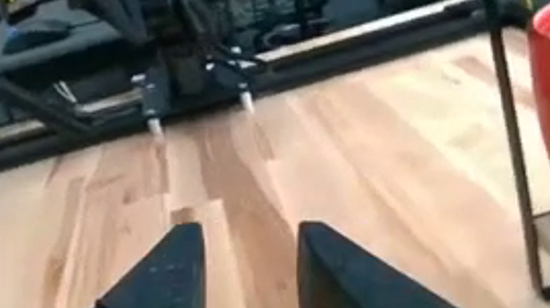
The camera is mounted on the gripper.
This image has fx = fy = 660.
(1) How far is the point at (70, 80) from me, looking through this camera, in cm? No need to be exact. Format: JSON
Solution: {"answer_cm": 95}
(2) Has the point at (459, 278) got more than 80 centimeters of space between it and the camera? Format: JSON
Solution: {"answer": false}
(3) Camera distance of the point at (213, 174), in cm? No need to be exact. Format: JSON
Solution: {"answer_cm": 61}
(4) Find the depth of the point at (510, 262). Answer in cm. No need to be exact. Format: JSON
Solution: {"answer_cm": 40}
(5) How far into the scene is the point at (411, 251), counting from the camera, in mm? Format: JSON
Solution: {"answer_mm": 430}
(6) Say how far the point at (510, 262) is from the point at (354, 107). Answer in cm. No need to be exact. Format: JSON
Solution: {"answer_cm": 30}
